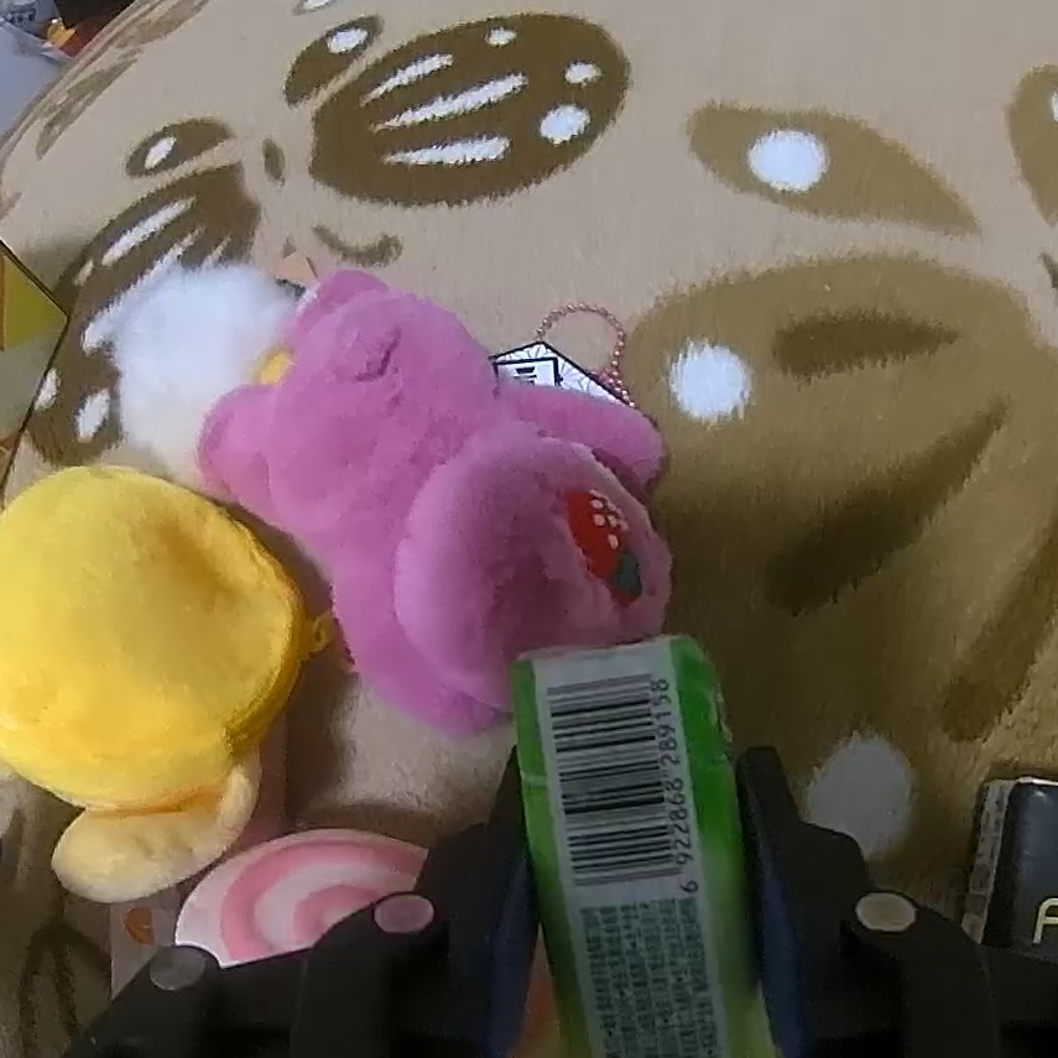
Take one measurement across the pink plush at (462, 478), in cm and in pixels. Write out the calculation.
True span ≈ 6.4 cm
Edges: (331, 586), (570, 391)
Apparent span = √((570 − 331)² + (586 − 391)²) = 308 px
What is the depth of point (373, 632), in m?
0.142
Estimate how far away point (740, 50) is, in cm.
22.8
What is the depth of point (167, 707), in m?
0.117
